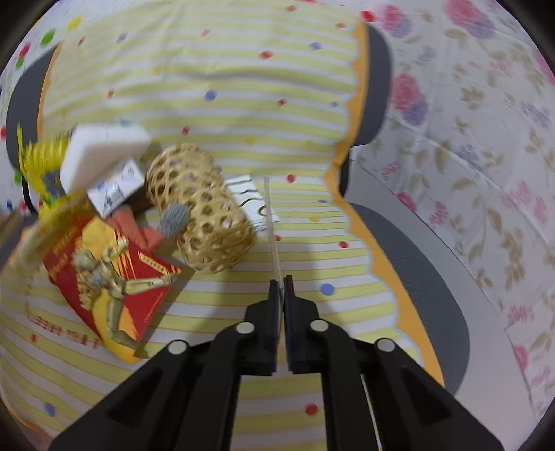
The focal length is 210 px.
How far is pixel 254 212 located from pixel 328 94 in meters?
0.206

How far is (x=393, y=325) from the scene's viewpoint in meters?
0.166

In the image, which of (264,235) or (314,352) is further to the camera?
(264,235)

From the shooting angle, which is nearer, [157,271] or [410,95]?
[157,271]

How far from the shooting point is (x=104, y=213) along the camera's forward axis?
0.573ft

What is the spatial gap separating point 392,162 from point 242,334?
57.9 cm

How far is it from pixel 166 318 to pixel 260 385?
9.0 centimetres

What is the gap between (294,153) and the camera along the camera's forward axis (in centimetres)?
31.8

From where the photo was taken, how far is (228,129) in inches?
10.77

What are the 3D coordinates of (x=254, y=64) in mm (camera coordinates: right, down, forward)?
(-31, -231, 222)

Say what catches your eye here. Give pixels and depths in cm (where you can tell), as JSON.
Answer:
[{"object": "thin flat carton", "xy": [269, 215]}, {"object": "woven bamboo tube", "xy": [201, 212], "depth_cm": 16.0}]

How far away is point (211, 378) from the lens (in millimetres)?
51

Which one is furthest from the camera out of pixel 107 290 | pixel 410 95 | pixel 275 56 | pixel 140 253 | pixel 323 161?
pixel 410 95

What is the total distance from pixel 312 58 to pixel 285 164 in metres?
0.180

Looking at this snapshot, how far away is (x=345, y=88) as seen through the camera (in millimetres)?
254

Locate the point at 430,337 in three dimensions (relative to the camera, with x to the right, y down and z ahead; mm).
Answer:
(150, 101, 151)

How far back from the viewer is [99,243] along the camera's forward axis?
0.470ft

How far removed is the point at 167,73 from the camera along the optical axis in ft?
0.651
